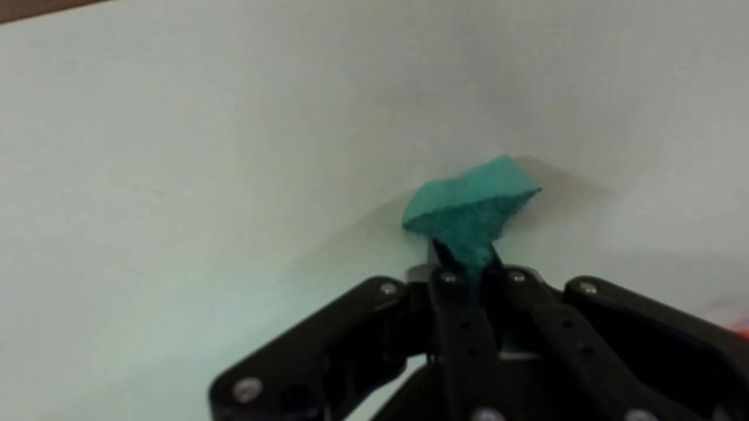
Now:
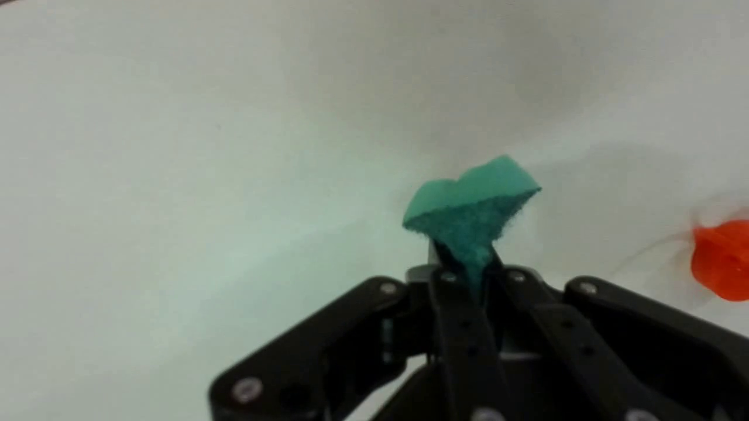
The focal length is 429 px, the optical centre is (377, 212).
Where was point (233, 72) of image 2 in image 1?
[182, 133]
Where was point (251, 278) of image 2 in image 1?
[184, 373]
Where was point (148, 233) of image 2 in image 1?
[63, 313]
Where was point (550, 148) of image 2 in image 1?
[537, 237]
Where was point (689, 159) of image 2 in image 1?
[688, 256]
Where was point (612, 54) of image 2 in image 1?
[602, 139]
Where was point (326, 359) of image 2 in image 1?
on the gripper
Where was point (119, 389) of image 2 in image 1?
out of view
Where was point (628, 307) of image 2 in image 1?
on the gripper
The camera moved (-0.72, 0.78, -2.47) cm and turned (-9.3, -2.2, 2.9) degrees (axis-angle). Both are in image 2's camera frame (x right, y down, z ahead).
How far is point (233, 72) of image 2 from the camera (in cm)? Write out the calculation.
In image 1: (182, 133)
Lens distortion: small
Corrected for the turn = (182, 133) rotated by (9.3, 2.2, -2.9) degrees = (188, 70)
Parallax in x = 188 - 233 = -45 px
Pixels from centre = 188 - 377 = -189 px
Depth = (focal length · move right - pixels from centre · move ahead) / parallax = (429 · (-0.72) - (-189) · (-2.47)) / (-45) = (-308.88 - 466.83) / (-45) = -775.71 / (-45) = 17.2 cm
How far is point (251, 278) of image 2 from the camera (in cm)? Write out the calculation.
In image 1: (184, 373)
Lens distortion: small
Corrected for the turn = (184, 373) rotated by (9.3, 2.2, -2.9) degrees = (218, 304)
Parallax in x = 218 - 251 = -33 px
Pixels from centre = 218 - 377 = -159 px
Depth = (focal length · move right - pixels from centre · move ahead) / parallax = (429 · (-0.72) - (-159) · (-2.47)) / (-33) = (-308.88 - 392.73) / (-33) = -701.61 / (-33) = 21.3 cm
